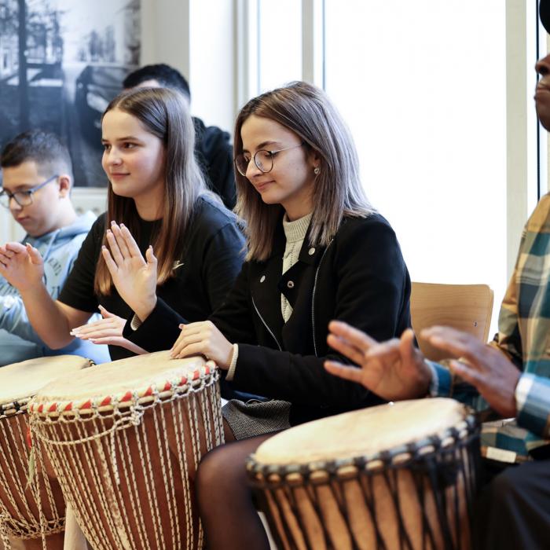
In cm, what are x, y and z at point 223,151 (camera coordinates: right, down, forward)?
(-23, -56, 393)

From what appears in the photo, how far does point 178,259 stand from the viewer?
106 inches

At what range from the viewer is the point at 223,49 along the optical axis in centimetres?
498

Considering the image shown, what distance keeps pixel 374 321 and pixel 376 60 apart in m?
1.99

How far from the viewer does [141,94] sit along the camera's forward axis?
112 inches

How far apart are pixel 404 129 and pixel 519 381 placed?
2.18 meters

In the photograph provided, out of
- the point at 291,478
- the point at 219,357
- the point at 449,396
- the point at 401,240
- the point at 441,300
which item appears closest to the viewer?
the point at 291,478

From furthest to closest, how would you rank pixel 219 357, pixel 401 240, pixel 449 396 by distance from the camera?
1. pixel 401 240
2. pixel 219 357
3. pixel 449 396

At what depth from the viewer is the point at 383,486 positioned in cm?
142

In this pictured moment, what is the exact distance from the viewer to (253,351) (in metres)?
2.09

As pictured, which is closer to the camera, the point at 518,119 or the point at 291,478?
the point at 291,478

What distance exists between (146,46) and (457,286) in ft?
11.4

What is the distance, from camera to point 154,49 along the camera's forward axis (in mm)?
5355

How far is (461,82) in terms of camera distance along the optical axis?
3.16m

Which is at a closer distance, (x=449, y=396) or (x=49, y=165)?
(x=449, y=396)

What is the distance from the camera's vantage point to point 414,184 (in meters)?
3.48

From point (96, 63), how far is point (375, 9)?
7.26ft

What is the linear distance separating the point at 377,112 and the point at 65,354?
166cm

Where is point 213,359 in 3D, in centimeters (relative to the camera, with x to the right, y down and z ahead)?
(-15, 21, 210)

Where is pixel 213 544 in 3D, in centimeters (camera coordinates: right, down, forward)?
(-14, 61, 196)

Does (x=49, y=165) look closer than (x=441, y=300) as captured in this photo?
No

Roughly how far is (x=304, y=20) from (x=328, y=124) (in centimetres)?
206

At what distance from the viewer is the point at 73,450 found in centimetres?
204
